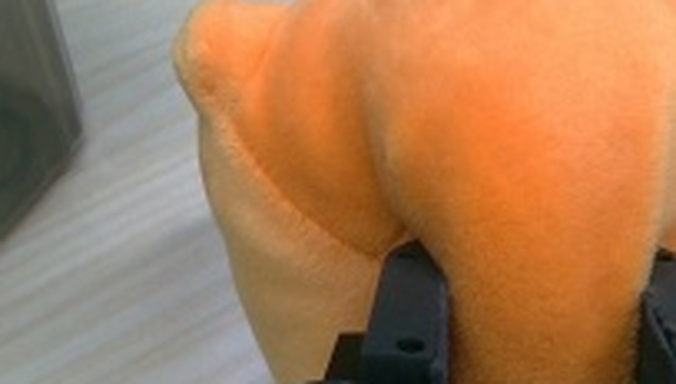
Quick one: point x=419, y=67 nearer the lens than point x=51, y=359?
(a) No
(b) Yes
Answer: b
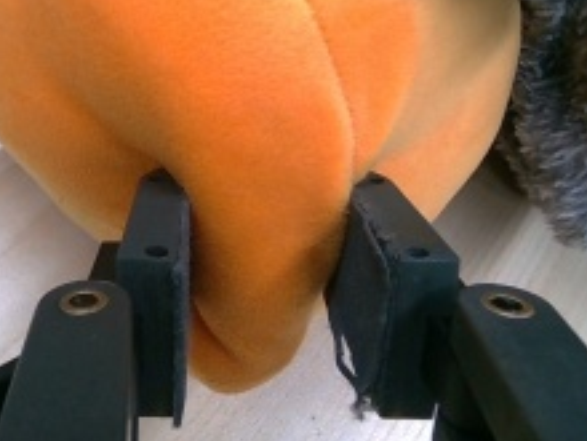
Quick one: point x=582, y=54 nearer the lens than point x=297, y=164?
(a) Yes
(b) No
Answer: b
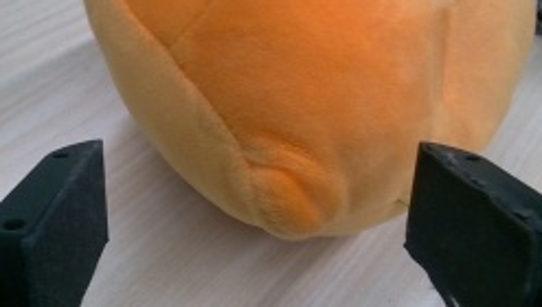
Quick one: point x=126, y=211 nearer the lens than point x=422, y=95?
(a) Yes
(b) No
Answer: b
